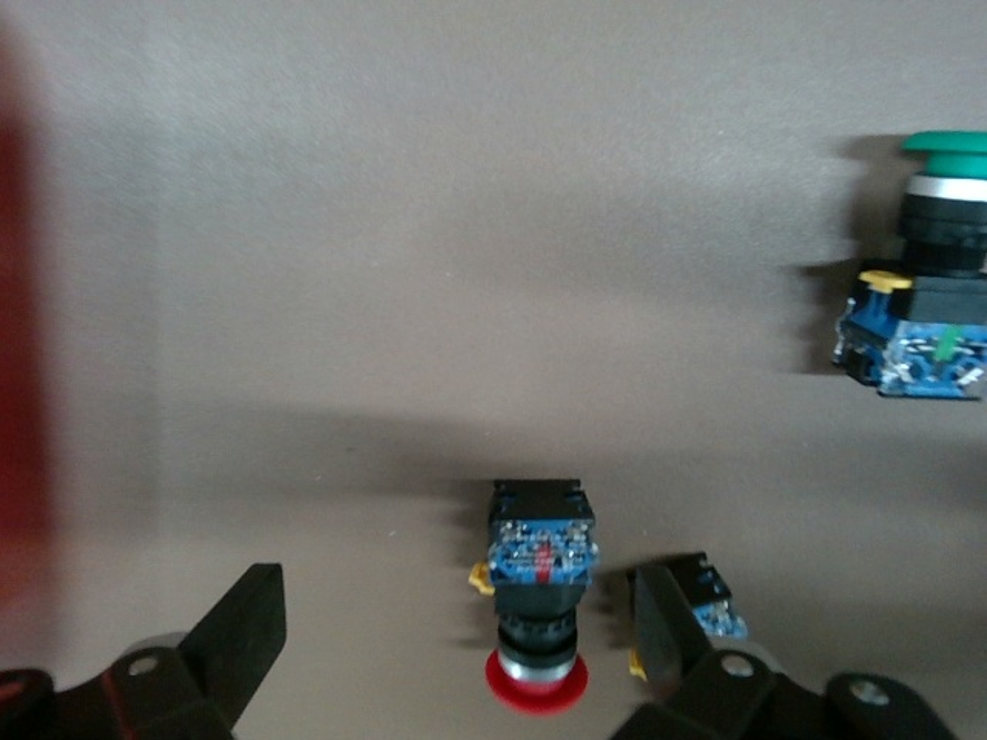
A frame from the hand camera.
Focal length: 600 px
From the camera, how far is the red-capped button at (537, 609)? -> 8.1 in
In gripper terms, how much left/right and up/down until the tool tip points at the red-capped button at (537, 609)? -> 0.9 in to the right / 0.9 in down
